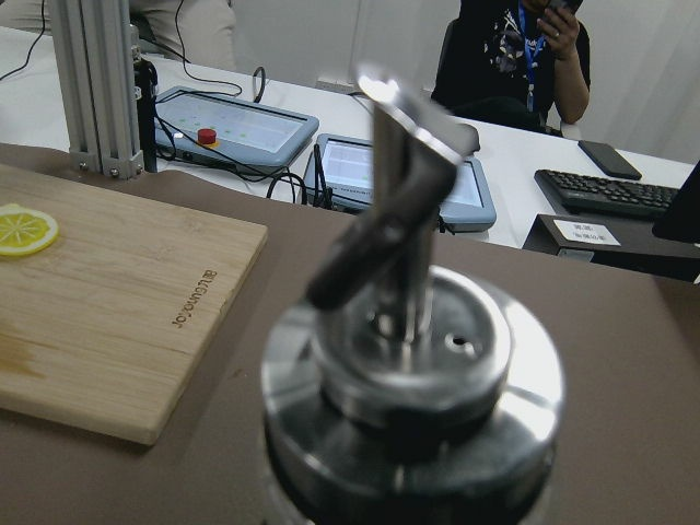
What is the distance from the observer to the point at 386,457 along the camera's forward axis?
12.9 cm

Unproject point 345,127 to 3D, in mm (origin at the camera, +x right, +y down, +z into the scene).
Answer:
(-13, -274, 1036)

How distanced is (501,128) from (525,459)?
1.140 metres

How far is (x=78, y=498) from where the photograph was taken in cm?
28.2

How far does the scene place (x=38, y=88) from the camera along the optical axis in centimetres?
95.3

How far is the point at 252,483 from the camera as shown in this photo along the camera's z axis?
305mm

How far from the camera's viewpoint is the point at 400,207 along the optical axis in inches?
4.57

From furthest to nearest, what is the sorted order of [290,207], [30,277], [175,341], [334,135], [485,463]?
[334,135] → [290,207] → [30,277] → [175,341] → [485,463]

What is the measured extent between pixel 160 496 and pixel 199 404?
6.5 cm

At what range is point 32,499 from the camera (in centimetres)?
27.8

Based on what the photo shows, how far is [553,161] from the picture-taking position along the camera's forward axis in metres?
1.064

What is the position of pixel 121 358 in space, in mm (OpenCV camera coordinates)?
(-155, 66, 343)

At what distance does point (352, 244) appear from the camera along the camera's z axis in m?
0.121

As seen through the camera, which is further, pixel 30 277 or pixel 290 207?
pixel 290 207

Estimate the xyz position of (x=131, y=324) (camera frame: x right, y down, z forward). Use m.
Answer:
(-0.160, 0.046, 0.368)

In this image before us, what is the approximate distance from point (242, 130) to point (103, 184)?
0.376m

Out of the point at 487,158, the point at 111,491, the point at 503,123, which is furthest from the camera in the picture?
the point at 503,123

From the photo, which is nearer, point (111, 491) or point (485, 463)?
point (485, 463)

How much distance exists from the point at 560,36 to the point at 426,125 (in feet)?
5.034

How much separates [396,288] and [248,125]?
81.6cm

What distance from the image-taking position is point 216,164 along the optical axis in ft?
2.579

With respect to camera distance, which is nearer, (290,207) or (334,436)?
(334,436)

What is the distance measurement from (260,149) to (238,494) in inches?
24.17
